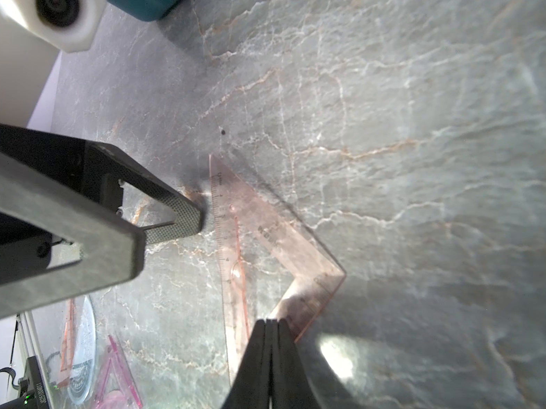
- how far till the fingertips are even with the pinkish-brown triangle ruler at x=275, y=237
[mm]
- Approx. 27 mm.
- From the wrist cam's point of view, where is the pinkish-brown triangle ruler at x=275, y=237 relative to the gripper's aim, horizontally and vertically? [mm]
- Right 3 mm, up 26 mm.
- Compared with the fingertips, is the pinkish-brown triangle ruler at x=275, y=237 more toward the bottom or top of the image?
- Top.
